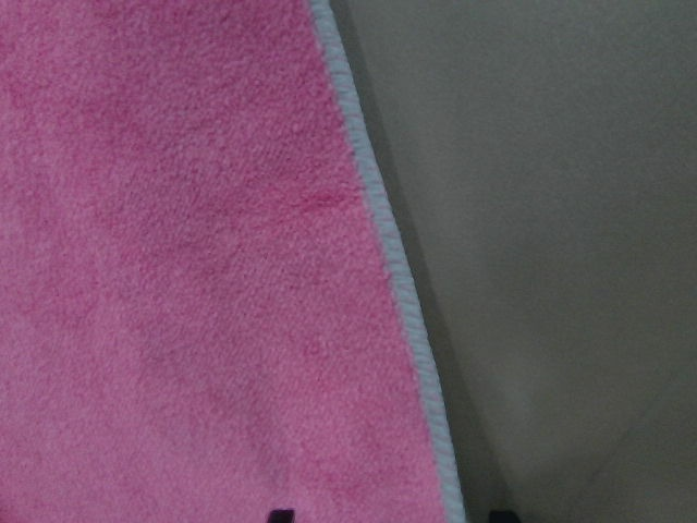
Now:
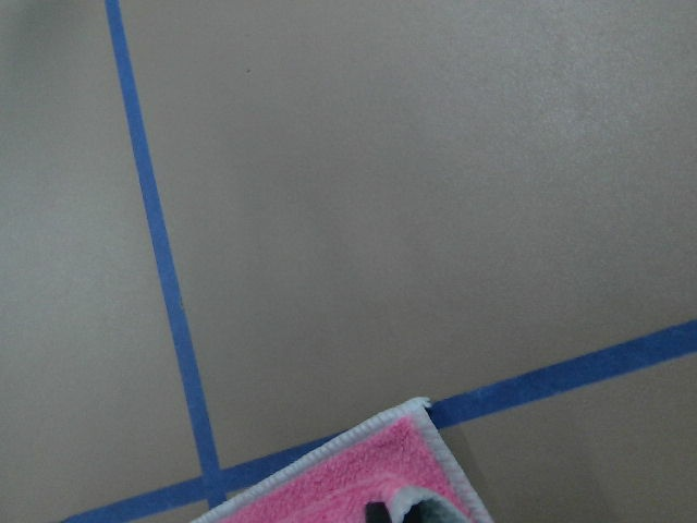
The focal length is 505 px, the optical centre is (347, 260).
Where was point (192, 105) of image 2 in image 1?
out of view
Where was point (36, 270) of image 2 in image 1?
out of view
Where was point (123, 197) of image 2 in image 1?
out of view
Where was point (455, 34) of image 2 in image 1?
out of view
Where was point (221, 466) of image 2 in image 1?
out of view
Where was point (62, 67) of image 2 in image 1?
out of view
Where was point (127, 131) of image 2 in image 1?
out of view
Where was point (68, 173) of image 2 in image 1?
out of view
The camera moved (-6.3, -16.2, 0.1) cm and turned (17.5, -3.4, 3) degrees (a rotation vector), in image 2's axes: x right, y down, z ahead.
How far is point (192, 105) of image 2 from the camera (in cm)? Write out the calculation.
In image 1: out of view, so can't triangulate
Estimated depth ≈ 26.7 cm
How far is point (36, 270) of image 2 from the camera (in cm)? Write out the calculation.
In image 1: out of view, so can't triangulate
Estimated depth ≈ 28.5 cm
